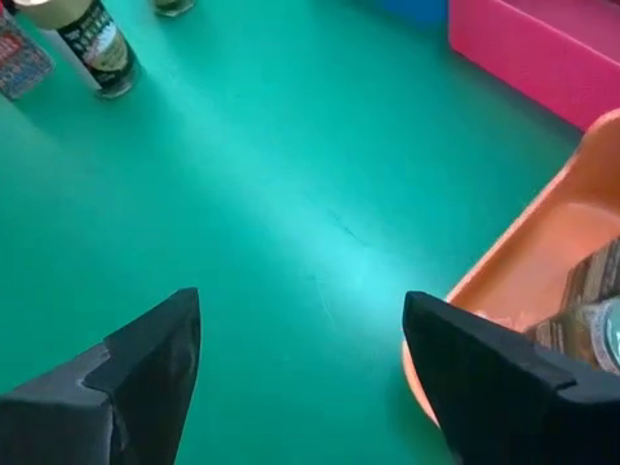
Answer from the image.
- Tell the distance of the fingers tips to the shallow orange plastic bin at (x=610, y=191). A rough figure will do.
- 11 inches
